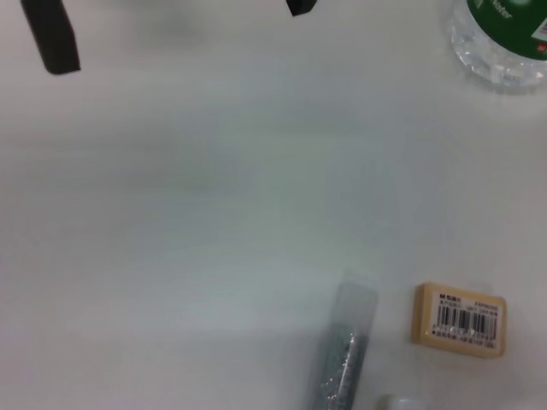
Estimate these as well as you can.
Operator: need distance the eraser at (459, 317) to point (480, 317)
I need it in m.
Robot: 0.008 m
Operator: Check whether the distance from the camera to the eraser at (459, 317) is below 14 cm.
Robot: No
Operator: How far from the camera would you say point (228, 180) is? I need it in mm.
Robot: 207 mm
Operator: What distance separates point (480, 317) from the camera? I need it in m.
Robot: 0.188 m
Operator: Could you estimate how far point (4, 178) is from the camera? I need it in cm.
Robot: 19.9 cm
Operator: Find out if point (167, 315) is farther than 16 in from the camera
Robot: No
